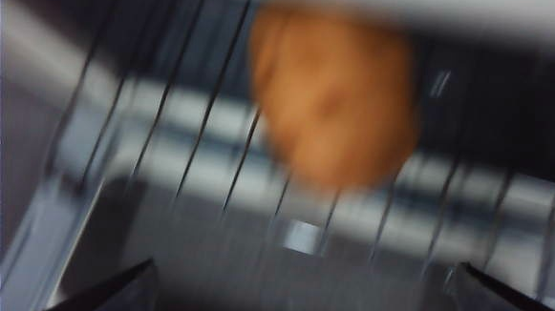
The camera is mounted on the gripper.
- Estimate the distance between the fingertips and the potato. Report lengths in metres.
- My estimate: 0.057 m.
